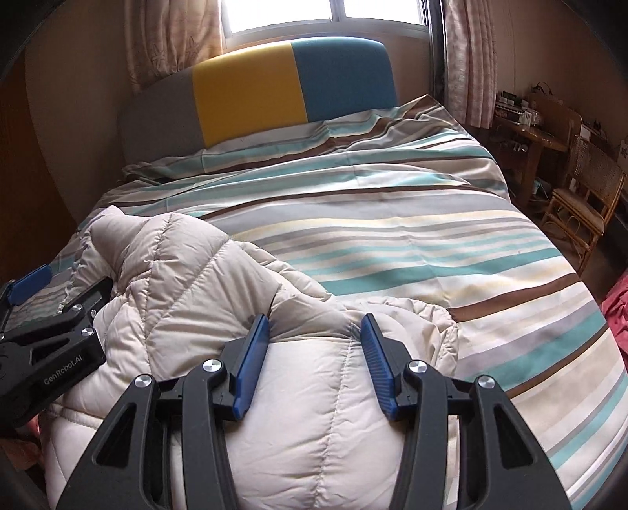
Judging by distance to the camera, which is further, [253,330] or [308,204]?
[308,204]

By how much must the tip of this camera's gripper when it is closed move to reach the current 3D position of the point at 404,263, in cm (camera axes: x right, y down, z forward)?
(8.9, -3.6, 10.3)

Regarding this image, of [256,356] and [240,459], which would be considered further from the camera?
[256,356]

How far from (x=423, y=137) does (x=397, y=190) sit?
1.464ft

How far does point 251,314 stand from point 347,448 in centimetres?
7.7

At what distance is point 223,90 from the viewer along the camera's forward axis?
0.647 metres

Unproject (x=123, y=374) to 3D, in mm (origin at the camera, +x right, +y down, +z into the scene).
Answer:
(-88, 52, 76)

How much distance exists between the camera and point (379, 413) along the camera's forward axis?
7.3cm

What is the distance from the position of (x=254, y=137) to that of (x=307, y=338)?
31.51 inches

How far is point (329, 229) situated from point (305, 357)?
190 mm

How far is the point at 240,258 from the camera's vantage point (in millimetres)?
128

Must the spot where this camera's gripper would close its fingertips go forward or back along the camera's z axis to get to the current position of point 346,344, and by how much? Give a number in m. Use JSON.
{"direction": "back", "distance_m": 0.021}

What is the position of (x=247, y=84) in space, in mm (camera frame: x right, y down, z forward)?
(-234, -618, 652)

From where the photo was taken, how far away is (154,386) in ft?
0.192

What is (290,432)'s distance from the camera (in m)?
0.069

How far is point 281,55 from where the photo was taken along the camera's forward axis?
0.616m

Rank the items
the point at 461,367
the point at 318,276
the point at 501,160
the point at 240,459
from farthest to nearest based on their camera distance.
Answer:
the point at 501,160, the point at 318,276, the point at 461,367, the point at 240,459

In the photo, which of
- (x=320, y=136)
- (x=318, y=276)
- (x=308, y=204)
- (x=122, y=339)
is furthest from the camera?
(x=320, y=136)

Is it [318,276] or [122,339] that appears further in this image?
[318,276]

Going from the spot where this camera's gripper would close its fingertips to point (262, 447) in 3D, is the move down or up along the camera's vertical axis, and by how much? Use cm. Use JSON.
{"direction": "down", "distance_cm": 2.5}

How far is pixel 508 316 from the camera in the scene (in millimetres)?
169

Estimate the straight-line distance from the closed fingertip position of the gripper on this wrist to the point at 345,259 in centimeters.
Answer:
12.4

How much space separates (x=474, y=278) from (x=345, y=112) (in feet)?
2.600

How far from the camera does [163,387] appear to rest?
0.066m

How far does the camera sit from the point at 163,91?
0.602 m

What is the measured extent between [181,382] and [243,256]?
7.8 centimetres

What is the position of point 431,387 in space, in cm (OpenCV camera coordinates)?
(3.6, 3.9, 6.1)
